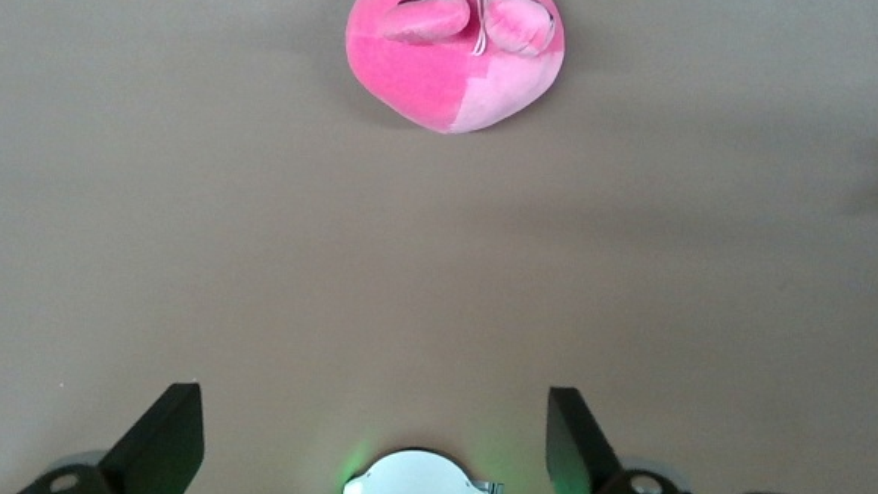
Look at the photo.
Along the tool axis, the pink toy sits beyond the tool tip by 10.6in.
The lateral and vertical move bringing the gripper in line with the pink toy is 1.6in to the right and 6.1in up.
